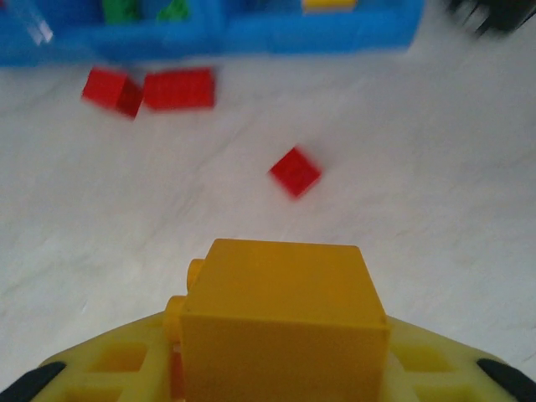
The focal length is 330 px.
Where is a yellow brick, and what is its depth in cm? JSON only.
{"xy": [283, 320], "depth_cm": 5.9}
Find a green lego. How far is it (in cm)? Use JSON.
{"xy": [170, 12], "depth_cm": 30.2}
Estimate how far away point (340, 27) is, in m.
0.241
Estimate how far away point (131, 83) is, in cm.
30.2
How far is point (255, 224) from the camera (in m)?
0.288
